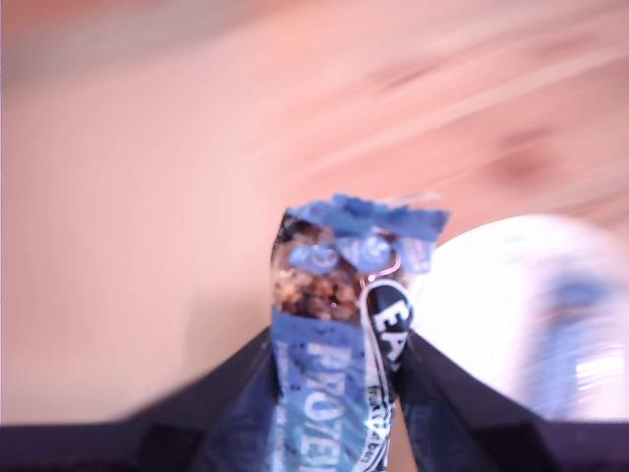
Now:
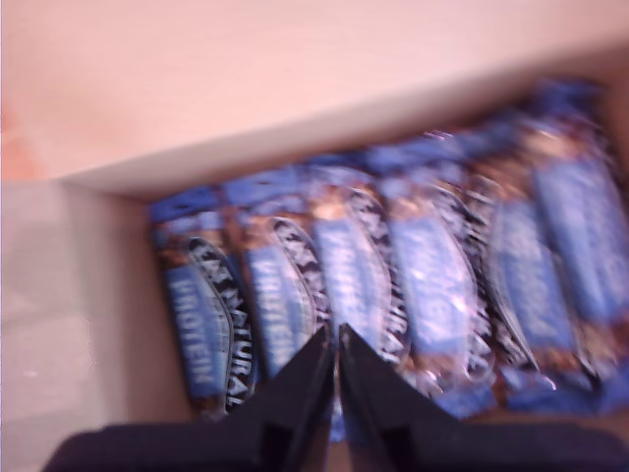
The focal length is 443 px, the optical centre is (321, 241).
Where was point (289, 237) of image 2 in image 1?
out of view
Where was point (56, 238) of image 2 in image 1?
out of view
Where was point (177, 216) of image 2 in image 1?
out of view
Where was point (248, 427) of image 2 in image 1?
on the gripper
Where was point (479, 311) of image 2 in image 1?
out of view
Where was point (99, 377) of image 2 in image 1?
out of view
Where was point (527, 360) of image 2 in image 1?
out of view
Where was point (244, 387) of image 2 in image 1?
out of view
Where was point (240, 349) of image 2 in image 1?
out of view
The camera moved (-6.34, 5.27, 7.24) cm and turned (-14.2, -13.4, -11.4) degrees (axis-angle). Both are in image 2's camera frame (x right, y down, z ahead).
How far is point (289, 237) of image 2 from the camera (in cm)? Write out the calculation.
Same point in image 1: out of view, so can't triangulate
Depth by eye ≈ 22.8 cm
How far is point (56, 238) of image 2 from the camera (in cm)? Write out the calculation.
Same point in image 1: out of view, so can't triangulate
Depth by eye ≈ 18.0 cm
